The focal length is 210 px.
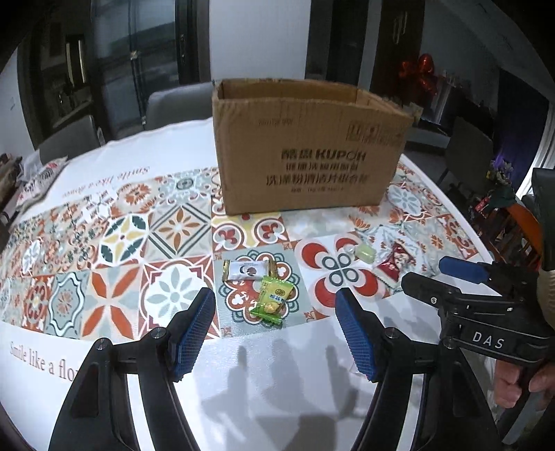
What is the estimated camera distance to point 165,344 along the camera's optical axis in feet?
0.229

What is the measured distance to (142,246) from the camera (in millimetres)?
237

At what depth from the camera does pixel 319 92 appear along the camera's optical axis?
0.919 ft

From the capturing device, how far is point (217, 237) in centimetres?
25.1

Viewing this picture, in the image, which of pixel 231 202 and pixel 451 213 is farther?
pixel 451 213

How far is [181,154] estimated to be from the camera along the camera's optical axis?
0.389m

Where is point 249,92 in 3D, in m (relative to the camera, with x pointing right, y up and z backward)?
(-0.038, 0.216, -0.266)

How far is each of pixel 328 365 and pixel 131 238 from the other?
0.280m

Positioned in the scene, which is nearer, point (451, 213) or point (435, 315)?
point (435, 315)

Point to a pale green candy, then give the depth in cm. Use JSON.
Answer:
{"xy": [365, 253], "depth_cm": 23.1}

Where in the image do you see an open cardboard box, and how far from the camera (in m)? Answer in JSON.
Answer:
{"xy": [305, 146], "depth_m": 0.208}

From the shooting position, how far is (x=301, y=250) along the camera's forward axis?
244 mm

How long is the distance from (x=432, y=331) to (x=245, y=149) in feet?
0.939

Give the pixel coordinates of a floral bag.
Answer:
[42,180]

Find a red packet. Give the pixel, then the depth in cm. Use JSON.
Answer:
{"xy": [394, 265], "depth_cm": 23.1}

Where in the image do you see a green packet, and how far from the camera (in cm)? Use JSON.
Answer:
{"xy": [272, 302], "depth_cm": 18.7}

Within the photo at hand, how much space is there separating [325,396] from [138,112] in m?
1.678

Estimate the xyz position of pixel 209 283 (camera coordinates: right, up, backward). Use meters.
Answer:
(-0.068, -0.049, -0.212)

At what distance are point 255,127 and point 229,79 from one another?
0.148 metres

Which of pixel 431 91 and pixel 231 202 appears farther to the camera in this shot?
pixel 431 91

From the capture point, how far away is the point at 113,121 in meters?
1.033

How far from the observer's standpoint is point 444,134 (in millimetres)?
1972
